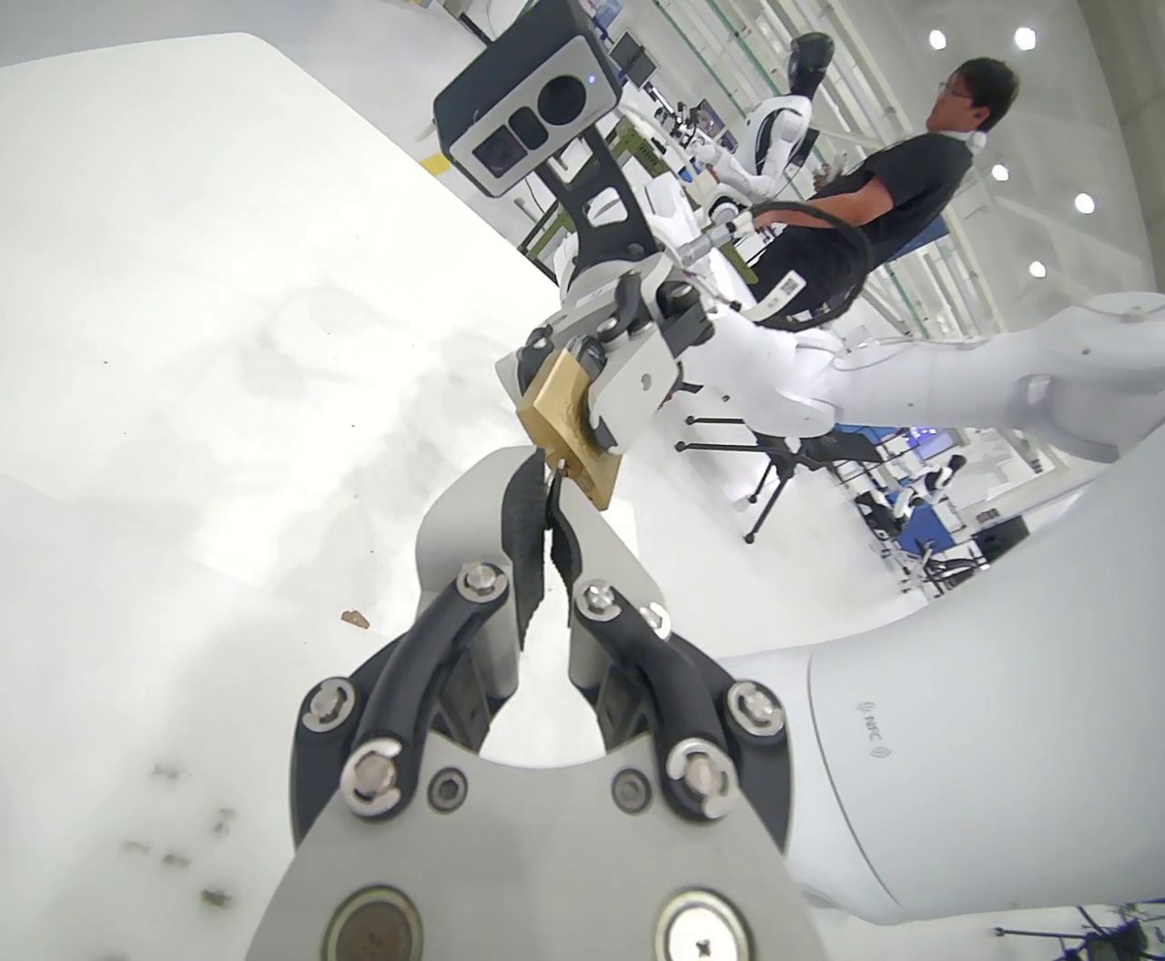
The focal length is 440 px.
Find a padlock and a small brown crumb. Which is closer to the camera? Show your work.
Padlock: pixel (568, 421), depth ≈ 12.9 cm
Small brown crumb: pixel (354, 619), depth ≈ 22.0 cm
Compare the depths: 12.9 < 22.0
Answer: padlock
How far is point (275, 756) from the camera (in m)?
0.168
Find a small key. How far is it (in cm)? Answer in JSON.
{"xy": [558, 470], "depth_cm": 13.1}
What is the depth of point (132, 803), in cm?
13.2
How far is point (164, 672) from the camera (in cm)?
15.7
